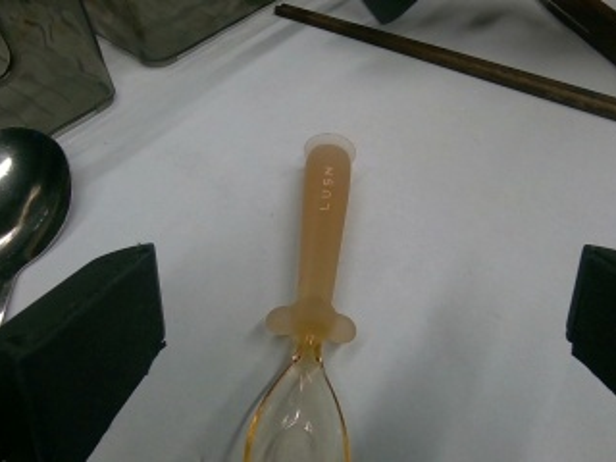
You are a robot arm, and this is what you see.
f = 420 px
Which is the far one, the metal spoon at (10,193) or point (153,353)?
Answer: the metal spoon at (10,193)
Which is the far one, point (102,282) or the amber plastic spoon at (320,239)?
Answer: the amber plastic spoon at (320,239)
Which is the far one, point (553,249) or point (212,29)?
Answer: point (212,29)
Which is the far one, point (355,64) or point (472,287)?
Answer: point (355,64)
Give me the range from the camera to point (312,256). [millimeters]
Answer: approximately 135 mm
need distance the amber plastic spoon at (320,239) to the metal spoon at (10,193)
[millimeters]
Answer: approximately 105 mm
